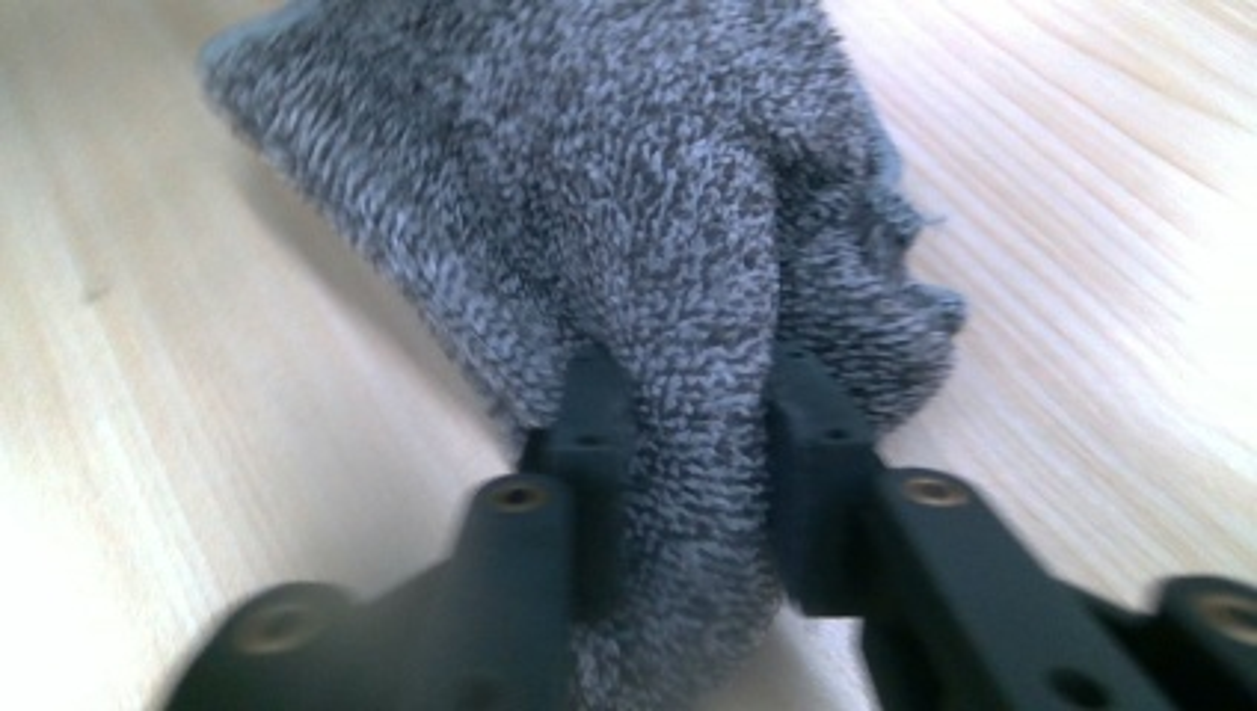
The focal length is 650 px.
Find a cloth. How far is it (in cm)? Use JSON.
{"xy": [653, 223], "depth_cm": 9.2}
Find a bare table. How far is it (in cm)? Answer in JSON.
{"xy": [179, 445], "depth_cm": 11.8}
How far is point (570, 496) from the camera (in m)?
0.071
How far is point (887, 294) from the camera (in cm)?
9.6
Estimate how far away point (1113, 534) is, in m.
0.111
